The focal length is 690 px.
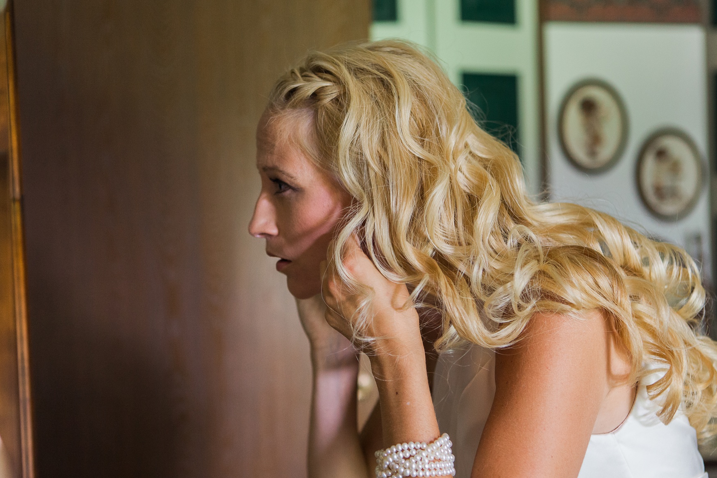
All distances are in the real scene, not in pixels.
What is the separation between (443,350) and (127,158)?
2.47 ft

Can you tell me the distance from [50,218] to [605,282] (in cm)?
100

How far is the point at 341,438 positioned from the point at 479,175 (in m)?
0.54

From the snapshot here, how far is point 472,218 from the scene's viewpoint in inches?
42.7

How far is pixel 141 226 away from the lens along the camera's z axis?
1.41 meters

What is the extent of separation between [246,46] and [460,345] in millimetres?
794

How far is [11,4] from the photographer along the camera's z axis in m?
1.14

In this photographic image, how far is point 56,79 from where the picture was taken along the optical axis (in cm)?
132

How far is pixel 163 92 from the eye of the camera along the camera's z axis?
4.65ft

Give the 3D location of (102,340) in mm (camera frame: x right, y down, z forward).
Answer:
(-504, 200, 1377)

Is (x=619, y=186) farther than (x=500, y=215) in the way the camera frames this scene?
Yes

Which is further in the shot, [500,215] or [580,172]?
[580,172]

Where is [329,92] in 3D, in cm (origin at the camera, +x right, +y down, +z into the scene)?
(-4, -23, 109)

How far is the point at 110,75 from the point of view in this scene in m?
1.37

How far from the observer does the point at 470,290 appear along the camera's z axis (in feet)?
3.43

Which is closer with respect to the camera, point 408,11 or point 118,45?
point 118,45

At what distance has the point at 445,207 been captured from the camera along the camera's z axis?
1086 mm

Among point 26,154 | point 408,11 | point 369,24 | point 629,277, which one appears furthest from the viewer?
point 408,11

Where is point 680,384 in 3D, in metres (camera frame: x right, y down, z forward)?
(0.47, 0.21, 0.99)

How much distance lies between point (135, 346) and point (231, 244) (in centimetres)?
28

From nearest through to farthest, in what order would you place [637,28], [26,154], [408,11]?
[26,154]
[408,11]
[637,28]

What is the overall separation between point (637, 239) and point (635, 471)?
1.22 ft

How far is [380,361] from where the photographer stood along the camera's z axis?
0.94 metres
